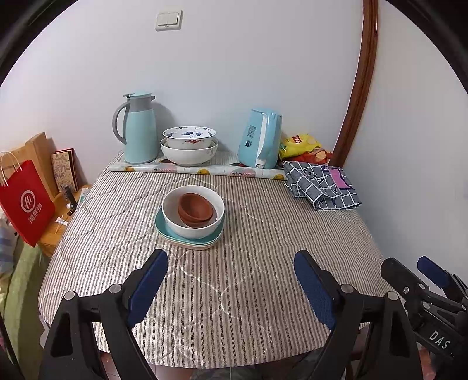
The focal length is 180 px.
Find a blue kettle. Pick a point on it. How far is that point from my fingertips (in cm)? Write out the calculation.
Where the fingertips would meet: at (231, 250), depth ≈ 13.1 cm
Blue kettle: at (260, 139), depth ≈ 54.1 cm
Ahead = object depth - fingertip depth = 54.1 - 13.1 = 41.0 cm
Right of the fingertips ≈ 9.4 cm
Down from the fingertips ≈ -23.8 cm
Distance = sqrt(ahead^2 + right^2 + down^2) = sqrt(41.0^2 + 9.4^2 + (-23.8)^2) = 48.3 cm
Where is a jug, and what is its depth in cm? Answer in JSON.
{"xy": [137, 129], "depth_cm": 48.6}
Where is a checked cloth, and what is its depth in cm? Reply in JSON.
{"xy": [322, 184], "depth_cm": 54.9}
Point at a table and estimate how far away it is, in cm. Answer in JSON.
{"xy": [234, 292], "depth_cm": 29.5}
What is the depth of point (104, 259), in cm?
29.0
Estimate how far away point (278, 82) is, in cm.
55.5
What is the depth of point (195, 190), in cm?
38.7
